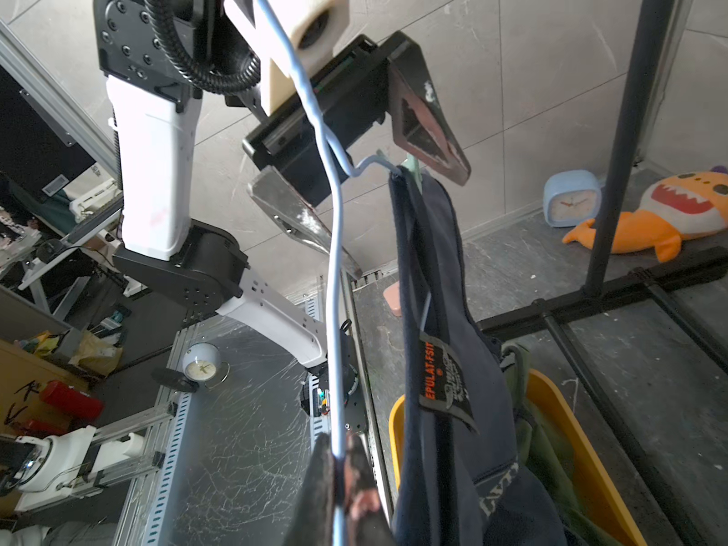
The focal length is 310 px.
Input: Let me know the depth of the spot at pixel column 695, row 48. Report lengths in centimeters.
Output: It's 57.3 centimetres away.
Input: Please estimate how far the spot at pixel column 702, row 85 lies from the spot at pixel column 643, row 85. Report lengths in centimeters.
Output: Somewhere around 43.7 centimetres.
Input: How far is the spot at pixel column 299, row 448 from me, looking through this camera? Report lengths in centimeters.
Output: 58.2 centimetres, roughly.
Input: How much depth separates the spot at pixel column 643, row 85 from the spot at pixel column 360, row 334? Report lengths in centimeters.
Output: About 37.8 centimetres.
